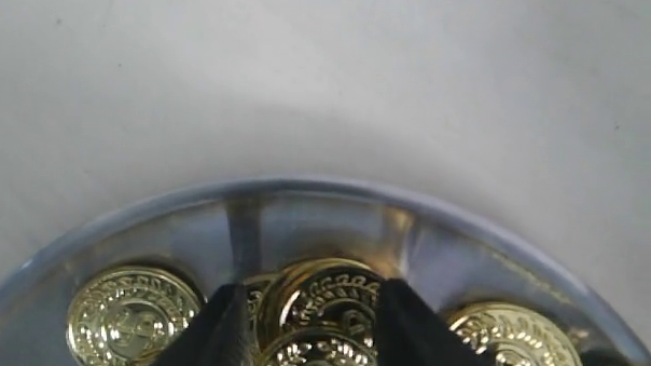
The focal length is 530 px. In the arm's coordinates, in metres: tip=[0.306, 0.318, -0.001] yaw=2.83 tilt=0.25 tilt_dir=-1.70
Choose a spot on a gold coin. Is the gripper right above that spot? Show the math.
Gold coin: at (527, 347)
Going straight down, the gripper lands at: (311, 324)
Error right in the image ≈ 0.047 m
Error up in the image ≈ -0.003 m
Image right, in the arm's axes = (cos(yaw), sin(yaw)) = (cos(2.83), sin(2.83)) = (-0.952, 0.307)
Image up, in the arm's axes = (-sin(yaw), cos(yaw)) = (-0.307, -0.952)
Move = error right × image right + error up × image up = 0.047 × (-0.952, 0.307) + (-0.003) × (-0.307, -0.952) = (-0.044, 0.017) m
New position = tip + move = (0.306, 0.318) + (-0.044, 0.017) = (0.262, 0.335) m
Length of the move = √((-0.044)² + 0.017²) = 0.047 m
Lined up (within 0.02 m)? 0.047 ≥ 0.02, so no
